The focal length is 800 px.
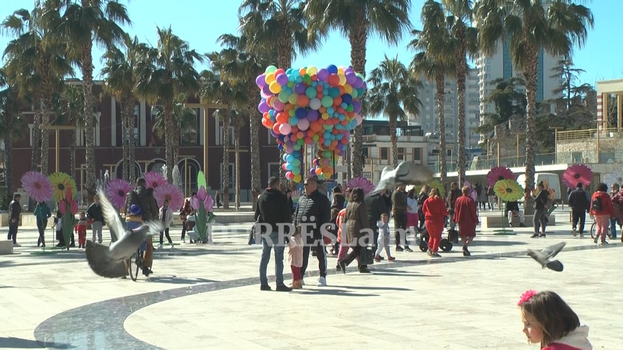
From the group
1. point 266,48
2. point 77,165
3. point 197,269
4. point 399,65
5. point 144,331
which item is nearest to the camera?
point 144,331

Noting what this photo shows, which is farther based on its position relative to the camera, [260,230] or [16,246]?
[16,246]

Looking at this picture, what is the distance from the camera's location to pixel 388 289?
11.5 meters

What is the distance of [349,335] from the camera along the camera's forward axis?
8016 millimetres

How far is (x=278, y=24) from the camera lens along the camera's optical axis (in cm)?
3344

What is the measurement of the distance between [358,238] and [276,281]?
2.31 metres

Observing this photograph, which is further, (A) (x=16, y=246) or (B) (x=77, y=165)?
(B) (x=77, y=165)

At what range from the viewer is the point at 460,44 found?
34.5 metres

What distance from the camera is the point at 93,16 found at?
30250 mm

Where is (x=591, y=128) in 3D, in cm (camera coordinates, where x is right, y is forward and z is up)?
(2654, 7575, 445)

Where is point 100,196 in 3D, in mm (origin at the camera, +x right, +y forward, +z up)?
(-2376, 8984, -238)

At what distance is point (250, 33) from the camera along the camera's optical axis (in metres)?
34.6

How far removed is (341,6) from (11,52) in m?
17.5

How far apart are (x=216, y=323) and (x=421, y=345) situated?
2.51 metres

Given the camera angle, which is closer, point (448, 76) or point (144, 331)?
point (144, 331)

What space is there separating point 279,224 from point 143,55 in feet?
104

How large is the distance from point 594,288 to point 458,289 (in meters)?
1.93

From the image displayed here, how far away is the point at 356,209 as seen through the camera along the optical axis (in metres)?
13.5

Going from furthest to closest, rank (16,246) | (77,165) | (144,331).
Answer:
(77,165), (16,246), (144,331)

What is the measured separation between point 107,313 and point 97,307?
571 mm

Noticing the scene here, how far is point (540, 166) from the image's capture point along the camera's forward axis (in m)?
53.3

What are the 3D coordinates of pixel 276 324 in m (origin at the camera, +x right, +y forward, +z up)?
(-0.38, 8.66, -1.63)

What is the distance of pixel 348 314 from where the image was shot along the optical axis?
9289mm
